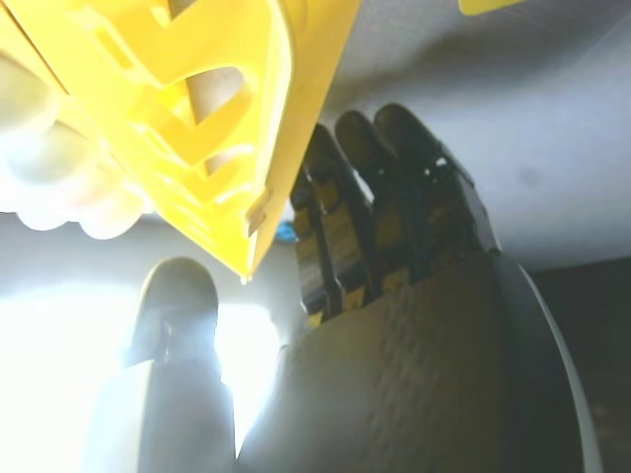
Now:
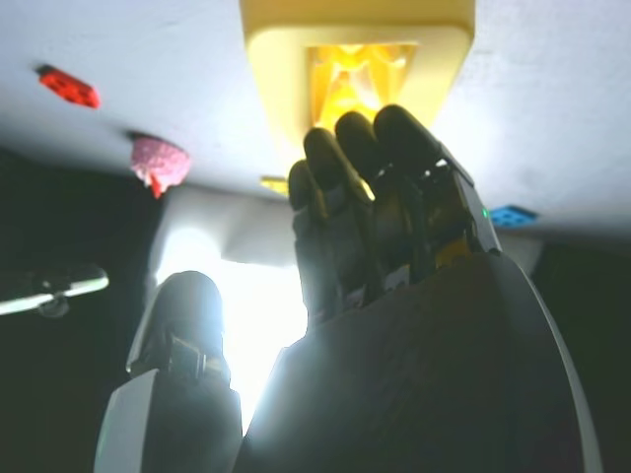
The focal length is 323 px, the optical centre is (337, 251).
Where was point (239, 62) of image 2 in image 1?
out of view
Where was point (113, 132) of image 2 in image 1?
out of view
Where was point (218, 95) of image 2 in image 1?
out of view
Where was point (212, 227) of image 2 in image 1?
out of view
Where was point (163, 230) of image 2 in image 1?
out of view
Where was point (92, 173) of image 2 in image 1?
out of view
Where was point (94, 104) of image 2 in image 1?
out of view
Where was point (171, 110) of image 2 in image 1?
out of view
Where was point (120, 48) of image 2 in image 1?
out of view
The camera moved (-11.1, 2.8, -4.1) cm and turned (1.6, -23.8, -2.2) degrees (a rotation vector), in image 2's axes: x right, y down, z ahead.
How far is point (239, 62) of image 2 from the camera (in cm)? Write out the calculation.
In image 1: out of view, so can't triangulate
Depth by eye ≈ 24.7 cm
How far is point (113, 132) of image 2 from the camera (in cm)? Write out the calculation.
In image 1: out of view, so can't triangulate
Depth by eye ≈ 41.5 cm
